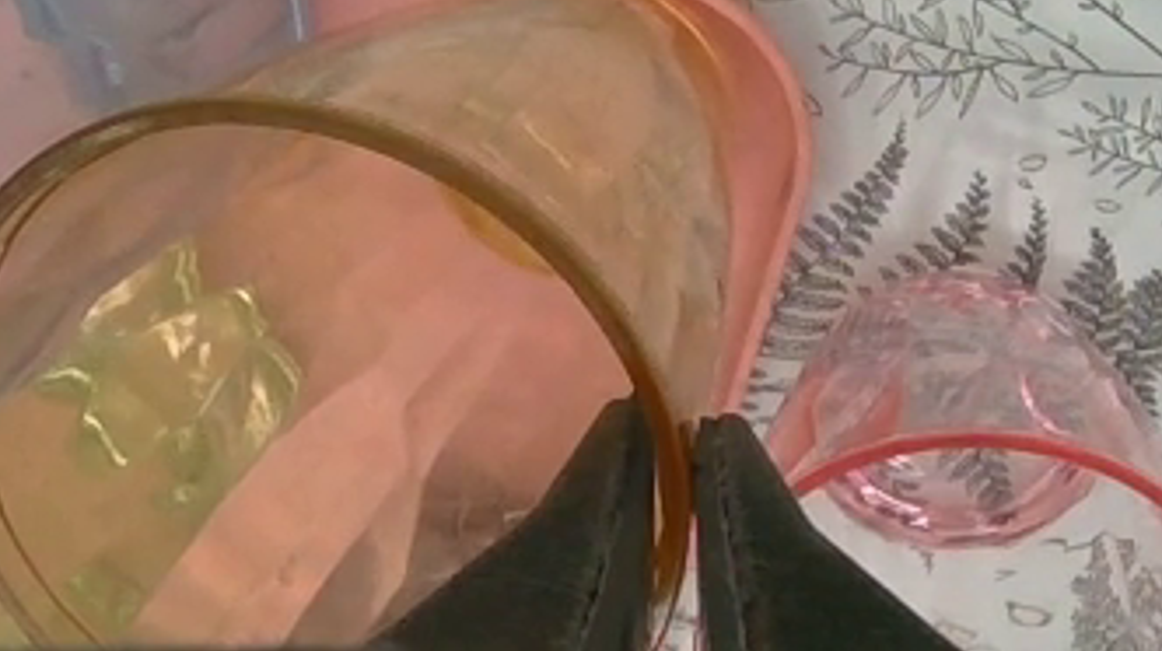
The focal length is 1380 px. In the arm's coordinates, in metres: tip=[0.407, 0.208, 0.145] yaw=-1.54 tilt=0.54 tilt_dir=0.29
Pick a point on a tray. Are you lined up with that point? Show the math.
Tray: pixel (764, 145)
Spot straight below the gripper: (785, 148)
Error right in the picture ≈ -0.005 m
Error up in the picture ≈ -0.001 m
Picture right, in the arm's axes = (cos(yaw), sin(yaw)) = (cos(-1.54), sin(-1.54)) = (0.031, -1.000)
Picture up, in the arm's axes = (-sin(yaw), cos(yaw)) = (1.000, 0.031)
Move = error right × picture right + error up × picture up = -0.005 × (0.031, -1.000) + (-0.001) × (1.000, 0.031) = (-0.001, 0.005) m
Goal = tip + move = (0.407, 0.208) + (-0.001, 0.005) = (0.406, 0.213) m
Length of the move = √((-0.001)² + 0.005²) = 0.005 m
Lined up (within 0.02 m)? 0.005 < 0.02, so yes
